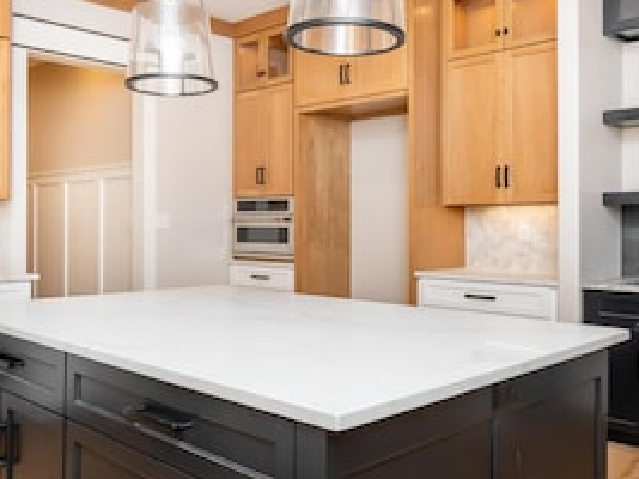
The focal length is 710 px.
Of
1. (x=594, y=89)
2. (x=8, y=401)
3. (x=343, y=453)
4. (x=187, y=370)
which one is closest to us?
(x=343, y=453)

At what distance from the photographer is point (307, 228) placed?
523 cm

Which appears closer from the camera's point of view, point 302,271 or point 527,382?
point 527,382

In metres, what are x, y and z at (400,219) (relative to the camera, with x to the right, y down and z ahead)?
(0.59, -0.15, 5.21)

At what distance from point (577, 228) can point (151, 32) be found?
245cm

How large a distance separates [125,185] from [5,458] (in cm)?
394

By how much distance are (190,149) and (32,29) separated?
143cm

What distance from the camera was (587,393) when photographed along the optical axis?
1970 millimetres

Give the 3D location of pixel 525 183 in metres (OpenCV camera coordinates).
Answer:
(1.22, -0.34, 4.23)

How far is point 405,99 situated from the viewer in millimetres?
4661

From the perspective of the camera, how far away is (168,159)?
534 cm

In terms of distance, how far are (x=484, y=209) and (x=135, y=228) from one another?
8.36 ft

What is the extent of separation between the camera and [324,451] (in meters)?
1.24

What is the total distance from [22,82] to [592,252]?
3.55 metres

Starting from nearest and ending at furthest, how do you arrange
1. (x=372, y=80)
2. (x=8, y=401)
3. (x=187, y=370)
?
(x=187, y=370) → (x=8, y=401) → (x=372, y=80)

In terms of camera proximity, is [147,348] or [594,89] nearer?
[147,348]

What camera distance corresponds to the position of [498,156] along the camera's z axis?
4.35m

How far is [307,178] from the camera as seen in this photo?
17.1 ft

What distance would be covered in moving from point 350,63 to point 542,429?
345cm

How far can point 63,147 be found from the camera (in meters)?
6.83

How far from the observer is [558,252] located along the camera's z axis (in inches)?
157

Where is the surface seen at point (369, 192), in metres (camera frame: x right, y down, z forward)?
(0.38, -0.36, 5.44)

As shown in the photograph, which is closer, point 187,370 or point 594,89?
point 187,370
